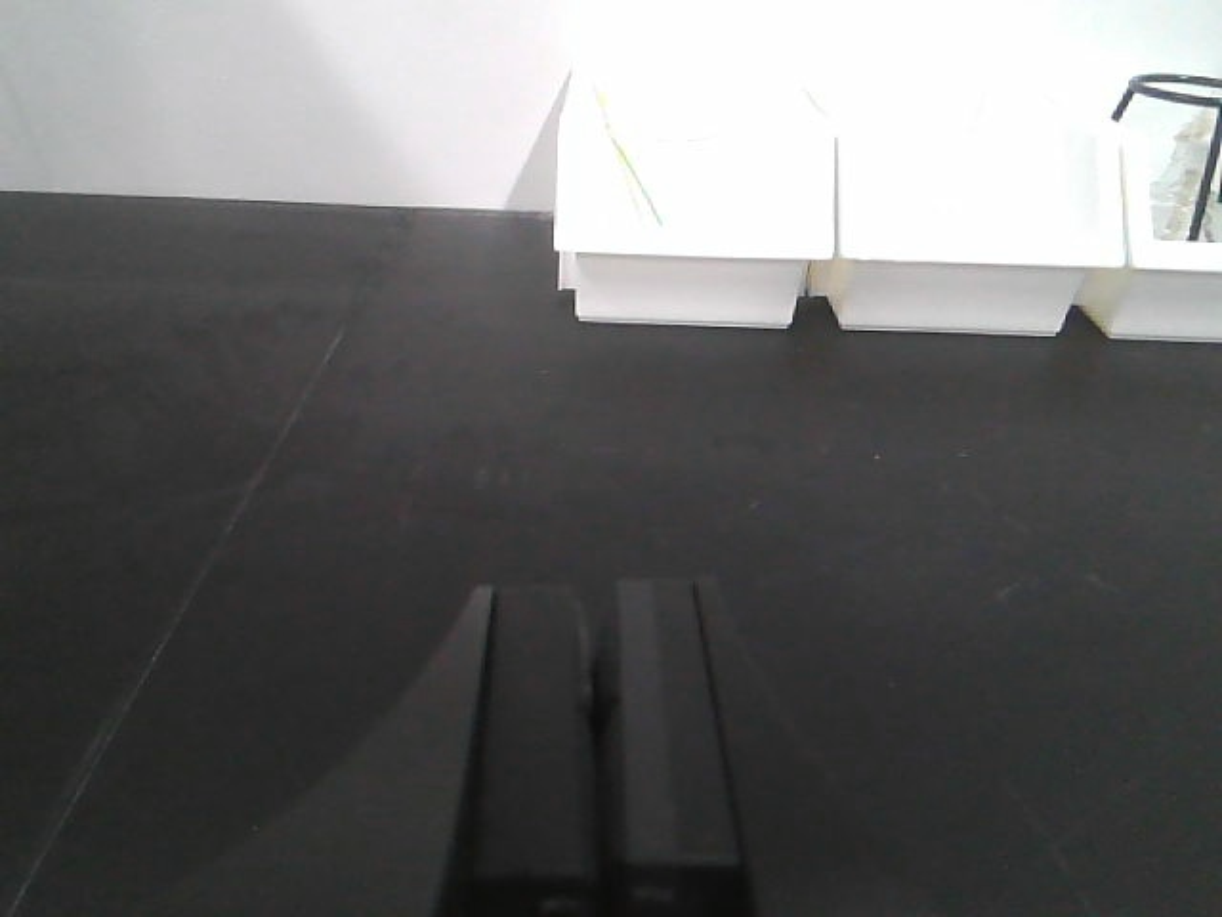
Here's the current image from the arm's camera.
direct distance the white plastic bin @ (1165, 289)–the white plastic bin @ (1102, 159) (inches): 3.2
